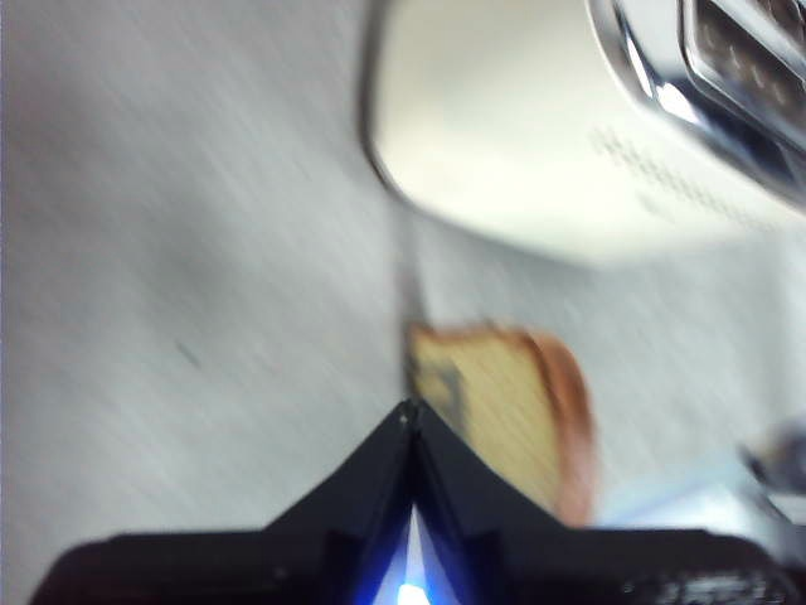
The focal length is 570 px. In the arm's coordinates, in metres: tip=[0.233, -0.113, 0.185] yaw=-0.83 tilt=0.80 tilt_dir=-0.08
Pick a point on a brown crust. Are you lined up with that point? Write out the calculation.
Brown crust: pixel (556, 362)
Where the gripper would land if it went straight down: (188, 405)
Offset right in the image ≈ 0.142 m
Offset up in the image ≈ 0.019 m
Image right, in the arm's axes = (cos(yaw), sin(yaw)) = (cos(-0.83), sin(-0.83)) = (0.675, -0.738)
Image up, in the arm's axes = (-sin(yaw), cos(yaw)) = (0.738, 0.675)
Move = offset right × image right + offset up × image up = 0.142 × (0.675, -0.738) + 0.019 × (0.738, 0.675) = (0.110, -0.092) m
Goal = tip + move = (0.233, -0.113) + (0.110, -0.092) = (0.343, -0.205) m
Distance to move = √(0.110² + (-0.092)²) = 0.143 m
Lined up (within 0.02 m)? 0.143 ≥ 0.02, so no
